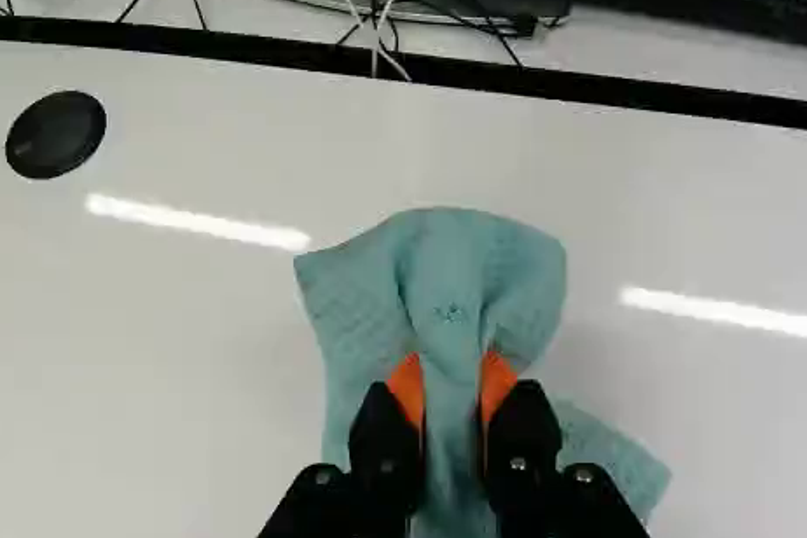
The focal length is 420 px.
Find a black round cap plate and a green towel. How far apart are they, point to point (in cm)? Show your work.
Black round cap plate: at (55, 137), depth ≈ 35.4 cm
Green towel: at (446, 285), depth ≈ 14.9 cm
Offset across the image ≈ 36.6 cm
Depth offset = 35.4 - 14.9 = 20.5 cm
Distance = √(offset across the image² + depth offset²) = √(36.6² + 20.5²) = 42.0 cm
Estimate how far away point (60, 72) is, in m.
0.375
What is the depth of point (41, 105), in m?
0.363
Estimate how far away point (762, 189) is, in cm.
34.0
